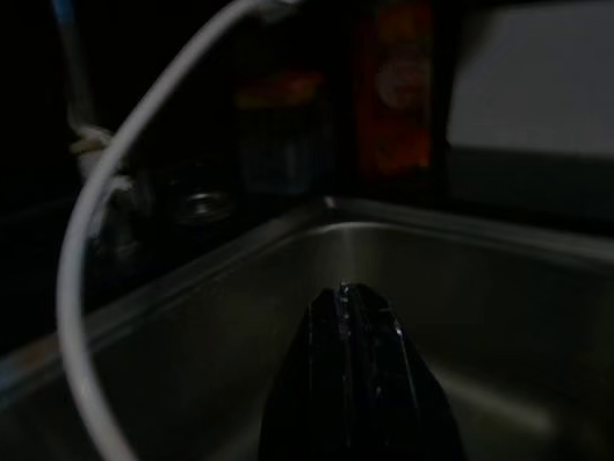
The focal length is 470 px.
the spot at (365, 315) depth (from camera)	0.088 m
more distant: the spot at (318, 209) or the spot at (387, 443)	The spot at (318, 209)
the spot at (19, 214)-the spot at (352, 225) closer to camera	The spot at (19, 214)
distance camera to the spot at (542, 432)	0.495 m
